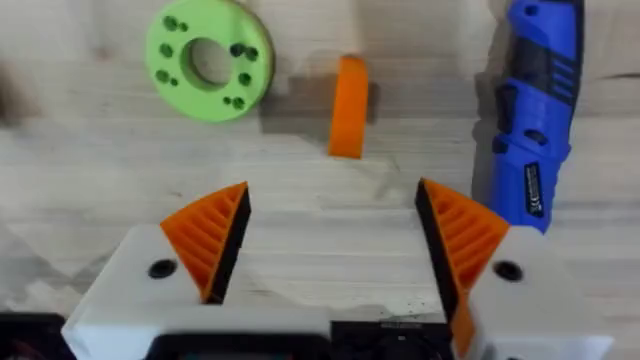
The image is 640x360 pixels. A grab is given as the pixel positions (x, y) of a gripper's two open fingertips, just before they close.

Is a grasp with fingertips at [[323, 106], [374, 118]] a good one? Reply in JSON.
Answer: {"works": true}

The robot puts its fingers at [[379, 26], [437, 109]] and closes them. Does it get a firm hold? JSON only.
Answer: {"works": false, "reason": "misses"}

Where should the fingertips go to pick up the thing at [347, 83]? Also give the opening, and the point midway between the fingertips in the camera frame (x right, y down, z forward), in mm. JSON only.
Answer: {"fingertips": [[316, 104], [381, 113]], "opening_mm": 42, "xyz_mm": [16, -41, 232]}

